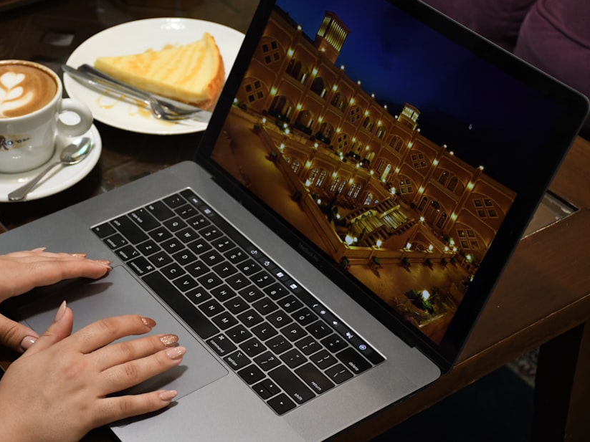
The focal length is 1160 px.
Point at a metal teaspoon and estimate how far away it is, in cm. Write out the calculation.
Location: (64, 159)
Edge pixels: (9, 200), (91, 140)
Apparent size = √((91 - 9)² + (200 - 140)²) = 102 px
Actual size ≈ 9.3 cm
Distance from the camera = focal length × actual size / apparent size = 1160 × 9.3 / 102 = 105.8 cm
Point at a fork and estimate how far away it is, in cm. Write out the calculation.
Location: (140, 95)
Edge pixels: (63, 65), (206, 121)
Apparent size = √((206 - 63)² + (121 - 65)²) = 154 px
Actual size ≈ 15.2 cm
Distance from the camera = focal length × actual size / apparent size = 1160 × 15.2 / 154 = 114.5 cm
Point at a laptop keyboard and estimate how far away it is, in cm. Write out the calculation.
Location: (238, 301)
Edge pixels: (128, 213), (341, 382)
Apparent size = √((341 - 128)² + (382 - 213)²) = 272 px
Actual size ≈ 22.1 cm
Distance from the camera = focal length × actual size / apparent size = 1160 × 22.1 / 272 = 94.2 cm
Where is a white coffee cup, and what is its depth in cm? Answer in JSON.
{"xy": [16, 114], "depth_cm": 102.7}
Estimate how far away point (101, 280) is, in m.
0.955
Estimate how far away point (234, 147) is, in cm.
102.4
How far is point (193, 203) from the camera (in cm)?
102.2
